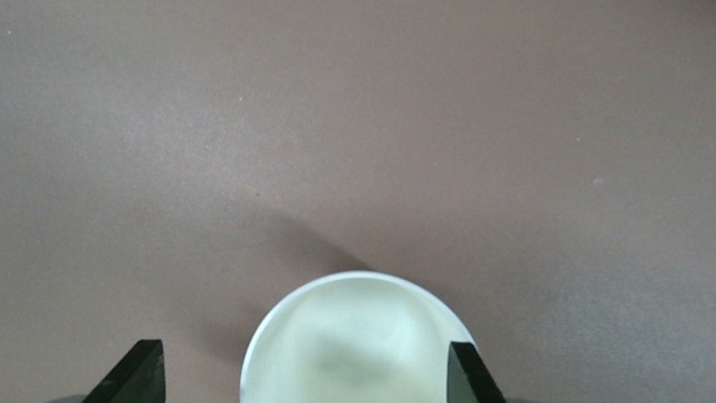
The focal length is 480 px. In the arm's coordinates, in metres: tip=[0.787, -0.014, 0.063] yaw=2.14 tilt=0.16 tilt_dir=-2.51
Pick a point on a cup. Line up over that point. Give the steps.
Cup: pixel (344, 373)
Spot straight below the gripper: (315, 327)
Gap right in the image ≈ 0.014 m
Gap up in the image ≈ -0.021 m
Image right, in the arm's axes = (cos(yaw), sin(yaw)) = (cos(2.14), sin(2.14)) = (-0.539, 0.842)
Image up, in the arm's axes = (-sin(yaw), cos(yaw)) = (-0.842, -0.539)
Move = gap right · image right + gap up · image up = 0.014 · (-0.539, 0.842) + (-0.021) · (-0.842, -0.539) = (0.010, 0.023) m
Goal = tip + move = (0.787, -0.014) + (0.010, 0.023) = (0.797, 0.009) m
Length of the move = √(0.010² + 0.023²) = 0.025 m
Lined up already (within 0.02 m)? 0.025 ≥ 0.02, so no
